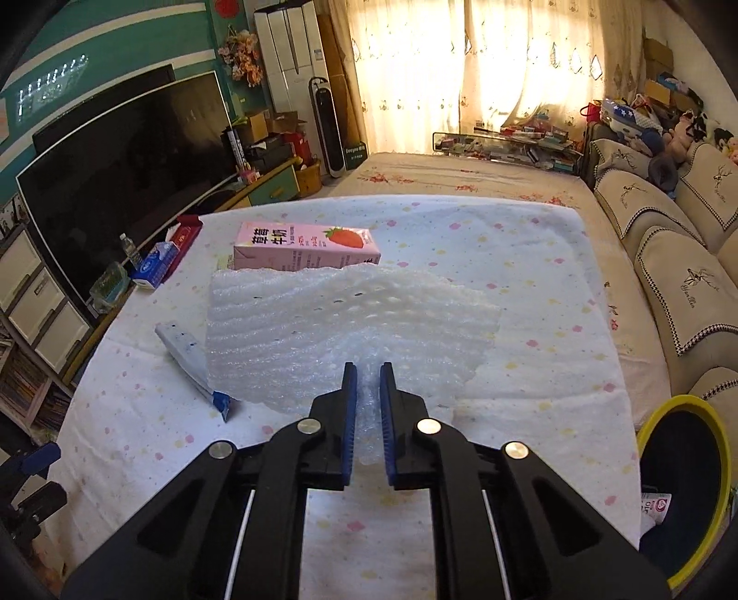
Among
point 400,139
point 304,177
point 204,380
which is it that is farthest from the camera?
point 400,139

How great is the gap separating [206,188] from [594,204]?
256.9cm

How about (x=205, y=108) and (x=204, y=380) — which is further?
(x=205, y=108)

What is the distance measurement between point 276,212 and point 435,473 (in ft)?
1.21

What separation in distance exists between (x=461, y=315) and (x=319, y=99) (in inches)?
92.11

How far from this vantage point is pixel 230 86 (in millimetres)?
1577

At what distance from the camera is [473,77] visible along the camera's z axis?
174.4 cm

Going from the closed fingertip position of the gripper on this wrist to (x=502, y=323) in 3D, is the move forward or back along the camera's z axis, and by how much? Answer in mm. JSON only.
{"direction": "forward", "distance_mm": 82}

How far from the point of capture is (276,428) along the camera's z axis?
0.18 meters

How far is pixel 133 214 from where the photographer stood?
1137 millimetres

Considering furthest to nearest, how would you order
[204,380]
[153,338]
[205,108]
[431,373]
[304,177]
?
1. [304,177]
2. [205,108]
3. [153,338]
4. [204,380]
5. [431,373]

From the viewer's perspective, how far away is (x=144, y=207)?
1197mm

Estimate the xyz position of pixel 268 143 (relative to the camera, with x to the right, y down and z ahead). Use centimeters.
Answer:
(-70.1, -113.7, 173.0)

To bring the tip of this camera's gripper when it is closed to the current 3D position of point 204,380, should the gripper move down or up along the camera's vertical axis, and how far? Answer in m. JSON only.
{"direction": "down", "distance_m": 0.024}

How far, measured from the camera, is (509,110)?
1.83 m

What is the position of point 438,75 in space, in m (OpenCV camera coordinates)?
(0.632, -1.982, 1.833)

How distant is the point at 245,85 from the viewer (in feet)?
5.48

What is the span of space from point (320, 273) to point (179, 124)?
75.47 inches

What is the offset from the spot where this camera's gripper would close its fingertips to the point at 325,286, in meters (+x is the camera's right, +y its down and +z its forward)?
(-0.020, -0.044, 0.003)

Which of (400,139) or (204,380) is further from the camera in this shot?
(400,139)

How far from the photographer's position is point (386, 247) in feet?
0.97

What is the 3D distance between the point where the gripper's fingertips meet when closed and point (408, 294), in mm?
45

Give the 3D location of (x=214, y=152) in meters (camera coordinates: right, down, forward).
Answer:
(-1.047, -1.033, 1.554)

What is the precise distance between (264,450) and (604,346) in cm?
25.1

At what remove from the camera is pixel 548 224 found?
27.1cm

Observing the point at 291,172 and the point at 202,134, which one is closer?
the point at 202,134

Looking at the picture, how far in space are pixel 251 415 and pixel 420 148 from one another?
2.75 meters
